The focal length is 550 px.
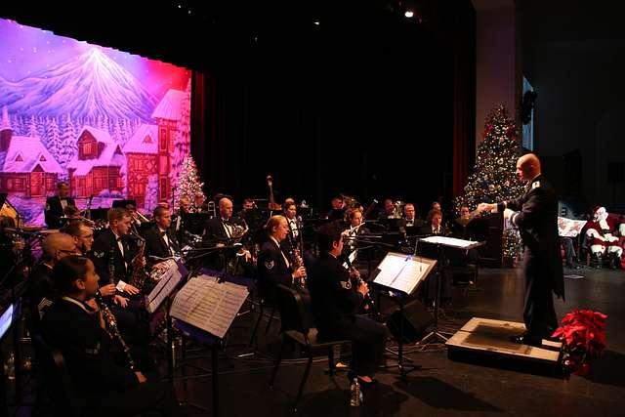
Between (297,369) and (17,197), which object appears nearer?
(297,369)

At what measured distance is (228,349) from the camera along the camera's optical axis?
18.5 feet

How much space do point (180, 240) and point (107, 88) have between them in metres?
5.48

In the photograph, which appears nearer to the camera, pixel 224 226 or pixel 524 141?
pixel 224 226

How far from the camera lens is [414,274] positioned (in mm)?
4578

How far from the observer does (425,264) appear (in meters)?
4.66

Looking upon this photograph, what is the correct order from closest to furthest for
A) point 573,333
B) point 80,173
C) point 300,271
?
1. point 573,333
2. point 300,271
3. point 80,173

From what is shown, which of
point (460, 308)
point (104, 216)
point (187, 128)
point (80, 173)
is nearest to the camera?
point (460, 308)

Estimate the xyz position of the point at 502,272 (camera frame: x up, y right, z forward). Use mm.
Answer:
(-1261, 3716, 10812)

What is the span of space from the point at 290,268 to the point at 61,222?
518 cm

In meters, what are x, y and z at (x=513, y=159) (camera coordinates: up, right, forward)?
(1.08, 4.45, 12.27)

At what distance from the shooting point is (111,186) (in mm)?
11953

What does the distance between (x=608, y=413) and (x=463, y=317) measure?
2.91 m

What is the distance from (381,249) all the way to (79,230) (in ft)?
15.2

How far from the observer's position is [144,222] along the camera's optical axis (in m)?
7.55

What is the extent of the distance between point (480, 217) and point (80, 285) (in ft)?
25.4

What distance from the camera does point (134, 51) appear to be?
451 inches

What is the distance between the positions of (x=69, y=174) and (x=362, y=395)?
29.2 ft

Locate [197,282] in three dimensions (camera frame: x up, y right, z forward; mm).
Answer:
(-501, -775, 3734)

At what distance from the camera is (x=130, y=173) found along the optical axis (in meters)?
12.4

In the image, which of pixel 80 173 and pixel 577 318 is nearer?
pixel 577 318

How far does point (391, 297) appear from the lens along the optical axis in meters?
4.93

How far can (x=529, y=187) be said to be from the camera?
17.4 ft
